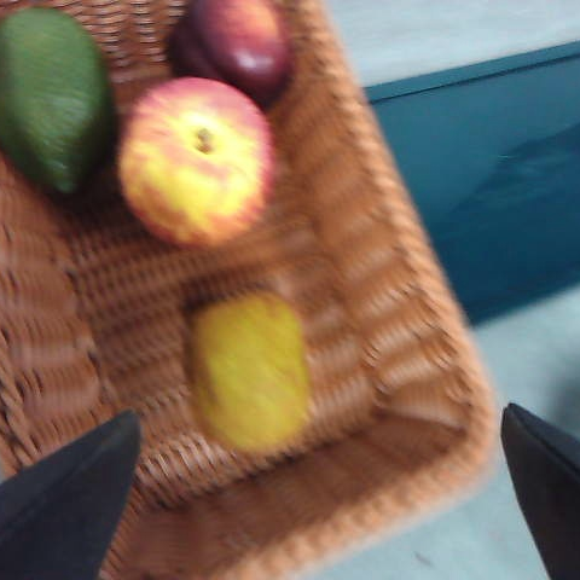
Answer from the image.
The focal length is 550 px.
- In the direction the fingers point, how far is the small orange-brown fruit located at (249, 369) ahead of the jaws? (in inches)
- Around 4.0 inches
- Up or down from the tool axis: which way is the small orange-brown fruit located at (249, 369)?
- Down
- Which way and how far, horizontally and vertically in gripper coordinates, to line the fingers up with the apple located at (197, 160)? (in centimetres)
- 5.4 centimetres left; 4.2 centimetres up
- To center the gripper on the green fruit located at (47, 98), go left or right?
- Left
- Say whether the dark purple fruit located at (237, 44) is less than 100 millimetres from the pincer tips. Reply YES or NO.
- NO
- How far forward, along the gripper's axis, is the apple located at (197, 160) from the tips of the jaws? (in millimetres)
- Around 130 millimetres
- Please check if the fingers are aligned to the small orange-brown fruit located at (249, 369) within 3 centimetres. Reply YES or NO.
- NO
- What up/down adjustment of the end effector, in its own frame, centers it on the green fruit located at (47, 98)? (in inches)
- 2.6 inches up
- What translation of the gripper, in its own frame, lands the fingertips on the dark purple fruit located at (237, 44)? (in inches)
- 1.6 inches left; 3.5 inches up; 7.0 inches forward
